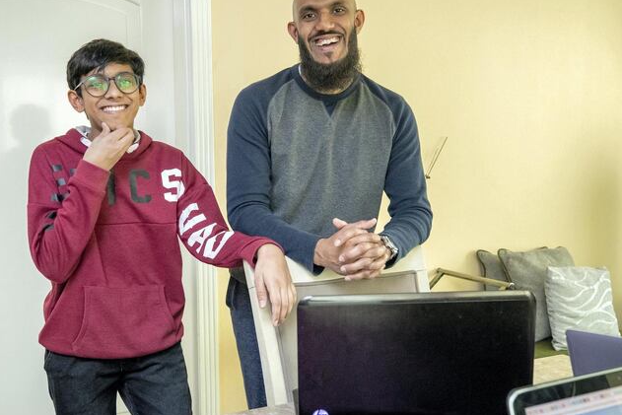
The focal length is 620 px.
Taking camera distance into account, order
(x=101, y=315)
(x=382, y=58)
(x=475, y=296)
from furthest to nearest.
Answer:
1. (x=382, y=58)
2. (x=101, y=315)
3. (x=475, y=296)

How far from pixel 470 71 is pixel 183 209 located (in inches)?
80.9

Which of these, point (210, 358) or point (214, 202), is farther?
point (210, 358)

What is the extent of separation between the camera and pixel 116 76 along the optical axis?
4.76 ft

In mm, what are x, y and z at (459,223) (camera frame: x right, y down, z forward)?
(749, 79, 3161)

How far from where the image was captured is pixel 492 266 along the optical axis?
317cm

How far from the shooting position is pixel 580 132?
353 cm

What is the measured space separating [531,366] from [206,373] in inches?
71.1

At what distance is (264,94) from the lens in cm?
158

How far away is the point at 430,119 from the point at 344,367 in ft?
7.67

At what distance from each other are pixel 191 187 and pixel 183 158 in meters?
0.09

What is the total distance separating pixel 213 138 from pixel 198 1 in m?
0.53

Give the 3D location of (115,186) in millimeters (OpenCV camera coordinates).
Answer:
(-469, -50, 1476)

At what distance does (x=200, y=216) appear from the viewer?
1.51 m

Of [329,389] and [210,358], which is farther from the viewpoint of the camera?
[210,358]

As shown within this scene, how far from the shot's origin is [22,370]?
2.26 m

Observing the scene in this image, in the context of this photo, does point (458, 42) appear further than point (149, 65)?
Yes

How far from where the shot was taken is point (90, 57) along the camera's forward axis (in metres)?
1.45

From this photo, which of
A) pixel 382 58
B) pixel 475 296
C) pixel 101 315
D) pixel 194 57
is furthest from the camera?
pixel 382 58

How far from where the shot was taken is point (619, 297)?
150 inches

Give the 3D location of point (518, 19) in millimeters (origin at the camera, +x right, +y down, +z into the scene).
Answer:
(1083, -981, 3254)

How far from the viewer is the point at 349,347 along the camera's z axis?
83 cm

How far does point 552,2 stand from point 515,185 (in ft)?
3.33
